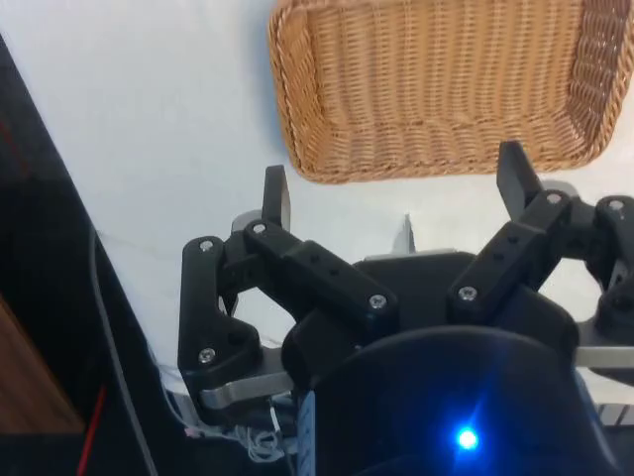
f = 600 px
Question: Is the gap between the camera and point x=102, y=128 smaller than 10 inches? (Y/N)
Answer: N

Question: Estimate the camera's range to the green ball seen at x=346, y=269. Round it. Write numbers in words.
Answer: not in view

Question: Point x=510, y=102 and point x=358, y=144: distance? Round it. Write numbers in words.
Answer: six inches

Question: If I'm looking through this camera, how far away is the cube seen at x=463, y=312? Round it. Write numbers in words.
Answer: no cube visible

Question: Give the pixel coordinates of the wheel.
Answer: no wheel in this image

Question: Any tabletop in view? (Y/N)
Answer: Y

